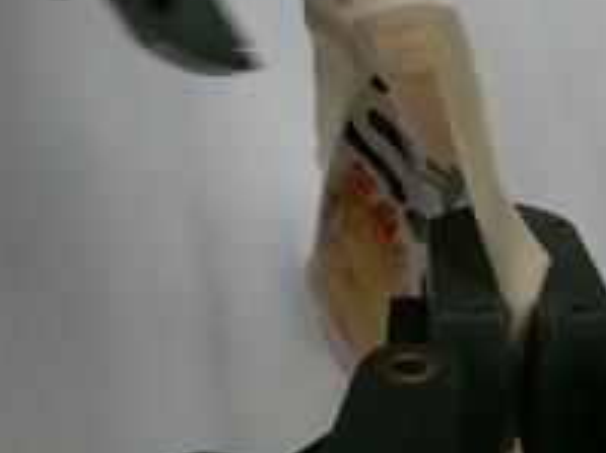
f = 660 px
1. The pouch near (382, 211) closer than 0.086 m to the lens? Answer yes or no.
No
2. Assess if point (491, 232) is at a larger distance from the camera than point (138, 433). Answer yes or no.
No
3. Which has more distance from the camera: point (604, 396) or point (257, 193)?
Point (257, 193)
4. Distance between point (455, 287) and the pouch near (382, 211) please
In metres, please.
0.047 m
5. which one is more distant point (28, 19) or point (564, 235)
Point (28, 19)
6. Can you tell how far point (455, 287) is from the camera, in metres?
0.081 m
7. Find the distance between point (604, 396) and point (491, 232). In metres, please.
0.026 m
